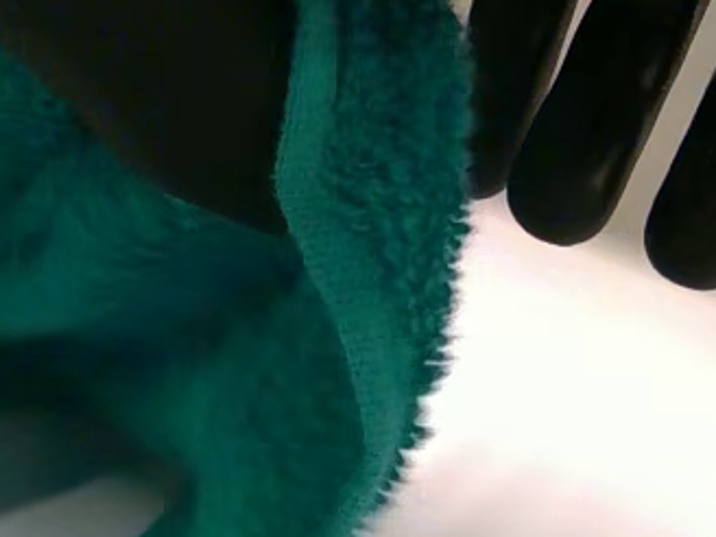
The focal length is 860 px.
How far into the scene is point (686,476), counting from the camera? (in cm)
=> 33.0
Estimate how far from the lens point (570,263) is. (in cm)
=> 55.8
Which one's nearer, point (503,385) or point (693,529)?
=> point (693,529)
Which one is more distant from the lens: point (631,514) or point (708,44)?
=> point (708,44)
